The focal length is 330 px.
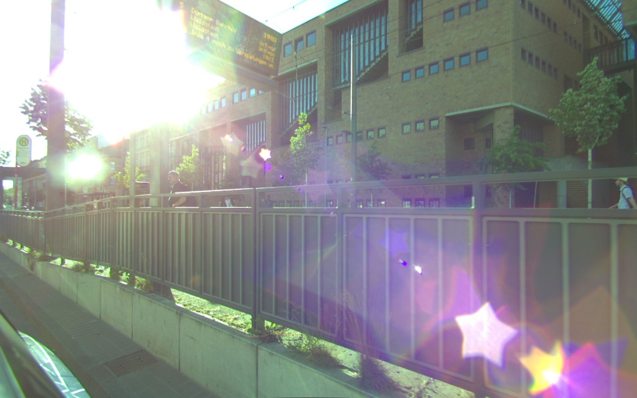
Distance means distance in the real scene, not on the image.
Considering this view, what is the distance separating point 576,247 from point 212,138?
48.6 m

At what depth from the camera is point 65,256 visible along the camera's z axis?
5.44 m

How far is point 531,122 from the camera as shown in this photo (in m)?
27.7

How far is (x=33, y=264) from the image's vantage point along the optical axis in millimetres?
6709

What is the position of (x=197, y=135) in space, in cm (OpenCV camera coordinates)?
(-1802, -944, 5142)

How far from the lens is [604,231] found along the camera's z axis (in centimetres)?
1067

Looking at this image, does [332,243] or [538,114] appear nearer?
[332,243]

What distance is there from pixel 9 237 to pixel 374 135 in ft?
85.4

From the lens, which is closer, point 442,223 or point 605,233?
point 605,233

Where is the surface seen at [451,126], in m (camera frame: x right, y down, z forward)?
(11.28, -5.68, 27.16)

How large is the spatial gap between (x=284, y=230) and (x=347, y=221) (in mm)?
3350

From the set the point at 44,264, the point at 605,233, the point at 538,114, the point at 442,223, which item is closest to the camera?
the point at 44,264

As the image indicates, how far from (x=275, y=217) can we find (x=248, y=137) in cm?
2701

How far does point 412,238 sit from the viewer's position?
11.8 m

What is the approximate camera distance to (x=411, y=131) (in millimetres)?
27928

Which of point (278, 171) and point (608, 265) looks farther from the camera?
point (278, 171)

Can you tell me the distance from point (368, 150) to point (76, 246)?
27549 millimetres

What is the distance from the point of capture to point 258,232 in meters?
17.4

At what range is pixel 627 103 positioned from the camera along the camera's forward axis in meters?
10.4

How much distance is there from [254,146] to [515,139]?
113ft

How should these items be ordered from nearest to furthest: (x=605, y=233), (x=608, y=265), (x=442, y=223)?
(x=608, y=265) < (x=605, y=233) < (x=442, y=223)

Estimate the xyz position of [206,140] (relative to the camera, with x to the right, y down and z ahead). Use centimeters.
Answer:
(-1682, -881, 5199)

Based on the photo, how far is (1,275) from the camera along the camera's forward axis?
681cm
